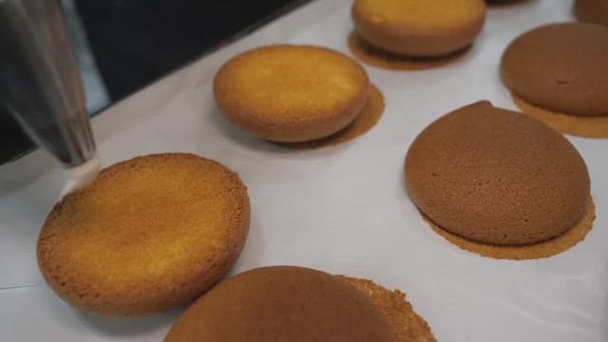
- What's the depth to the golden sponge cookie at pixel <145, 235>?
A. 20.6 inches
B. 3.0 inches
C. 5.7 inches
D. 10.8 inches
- D
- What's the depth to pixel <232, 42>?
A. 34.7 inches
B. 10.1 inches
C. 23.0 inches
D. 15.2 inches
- D
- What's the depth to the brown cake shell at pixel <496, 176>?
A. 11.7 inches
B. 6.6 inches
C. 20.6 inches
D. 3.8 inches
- A
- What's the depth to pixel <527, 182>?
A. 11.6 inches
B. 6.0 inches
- A
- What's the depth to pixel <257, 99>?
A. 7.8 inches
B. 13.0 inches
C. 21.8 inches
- B
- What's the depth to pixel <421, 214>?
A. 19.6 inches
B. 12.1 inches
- B
